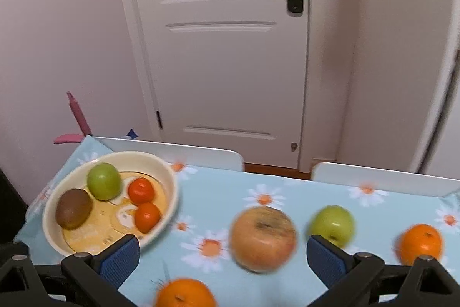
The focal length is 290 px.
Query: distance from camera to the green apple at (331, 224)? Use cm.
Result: 29.3cm.
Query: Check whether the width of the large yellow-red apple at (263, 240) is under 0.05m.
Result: No.
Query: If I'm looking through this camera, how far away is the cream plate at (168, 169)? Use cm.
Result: 40.0cm.
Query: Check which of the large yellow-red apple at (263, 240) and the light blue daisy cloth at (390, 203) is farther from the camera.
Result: The light blue daisy cloth.
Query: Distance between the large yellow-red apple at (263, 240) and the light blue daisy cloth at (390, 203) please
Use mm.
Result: 219mm.
